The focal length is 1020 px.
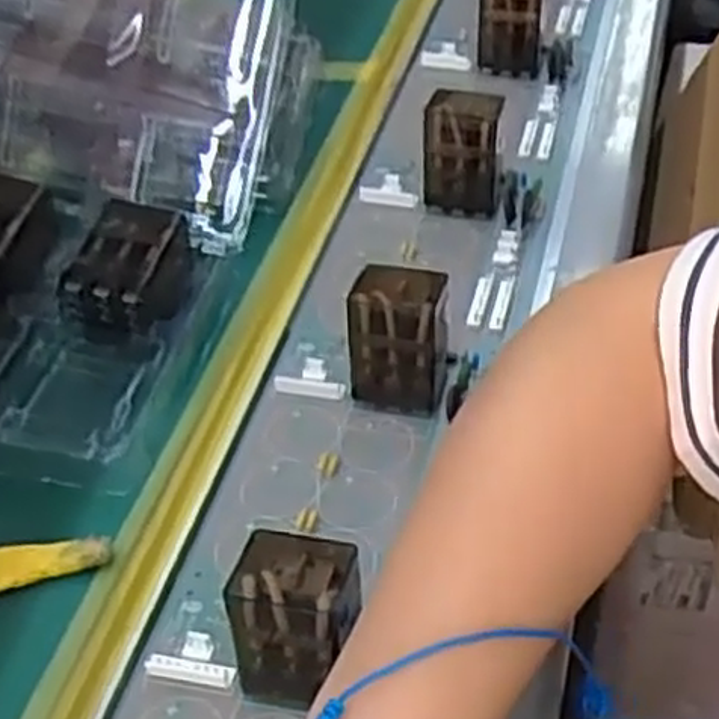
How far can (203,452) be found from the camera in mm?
491

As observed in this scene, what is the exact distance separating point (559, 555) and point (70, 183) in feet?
1.343

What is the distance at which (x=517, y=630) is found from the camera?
0.959ft

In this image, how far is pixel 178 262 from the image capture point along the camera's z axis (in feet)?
1.888

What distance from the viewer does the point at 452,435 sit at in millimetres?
333

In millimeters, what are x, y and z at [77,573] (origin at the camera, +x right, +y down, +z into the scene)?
(-115, 90, 434)

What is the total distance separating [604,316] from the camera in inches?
13.48

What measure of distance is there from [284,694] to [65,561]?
0.111m

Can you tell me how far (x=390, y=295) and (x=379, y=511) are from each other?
0.102 meters

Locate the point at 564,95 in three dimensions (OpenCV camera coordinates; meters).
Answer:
(0.142, -0.177, 0.718)

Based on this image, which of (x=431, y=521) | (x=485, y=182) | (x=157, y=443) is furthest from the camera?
(x=485, y=182)

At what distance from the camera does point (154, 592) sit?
438 millimetres

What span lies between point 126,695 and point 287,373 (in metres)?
0.187

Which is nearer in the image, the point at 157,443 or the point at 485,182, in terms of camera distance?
the point at 157,443

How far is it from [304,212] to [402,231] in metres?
0.058

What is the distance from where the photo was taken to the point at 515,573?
30.9 centimetres

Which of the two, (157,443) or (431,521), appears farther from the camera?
(157,443)

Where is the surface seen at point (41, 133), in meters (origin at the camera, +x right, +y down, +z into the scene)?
(-0.169, -0.118, 0.613)

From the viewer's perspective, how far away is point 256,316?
0.558 meters

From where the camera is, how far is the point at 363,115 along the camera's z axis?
2.244 feet

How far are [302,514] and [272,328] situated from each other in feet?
0.405

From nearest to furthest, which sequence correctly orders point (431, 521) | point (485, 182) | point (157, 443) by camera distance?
point (431, 521) < point (157, 443) < point (485, 182)
